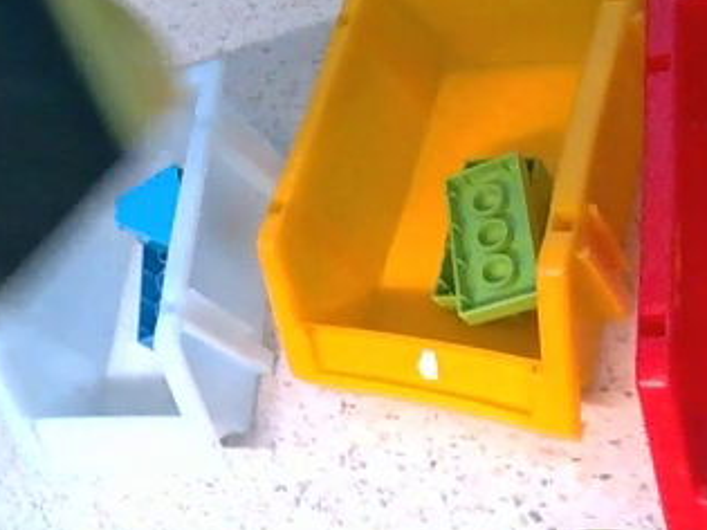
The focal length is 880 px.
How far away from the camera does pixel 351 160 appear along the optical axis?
0.38m

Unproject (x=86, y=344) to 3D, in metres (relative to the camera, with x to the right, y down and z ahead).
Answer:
(-0.140, 0.042, 0.448)

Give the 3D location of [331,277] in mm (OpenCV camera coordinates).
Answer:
(-10, 5, 370)

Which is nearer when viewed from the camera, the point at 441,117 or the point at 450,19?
the point at 450,19

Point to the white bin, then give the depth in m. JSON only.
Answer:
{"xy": [66, 373], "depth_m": 0.433}

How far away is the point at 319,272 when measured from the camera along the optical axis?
1.193 feet

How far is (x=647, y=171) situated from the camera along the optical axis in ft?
0.92

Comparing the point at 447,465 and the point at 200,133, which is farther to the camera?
the point at 200,133

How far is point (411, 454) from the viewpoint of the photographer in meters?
0.36

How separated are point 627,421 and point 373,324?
111 millimetres

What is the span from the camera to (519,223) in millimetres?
345

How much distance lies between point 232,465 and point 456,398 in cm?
12.4

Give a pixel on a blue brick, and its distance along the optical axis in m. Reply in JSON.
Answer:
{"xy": [147, 214], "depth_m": 0.411}

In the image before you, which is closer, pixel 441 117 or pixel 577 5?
pixel 577 5

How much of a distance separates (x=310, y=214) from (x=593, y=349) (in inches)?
4.60

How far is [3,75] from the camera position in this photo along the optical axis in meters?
0.12

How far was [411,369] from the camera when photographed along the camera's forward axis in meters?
0.34

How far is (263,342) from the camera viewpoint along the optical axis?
42.2 cm
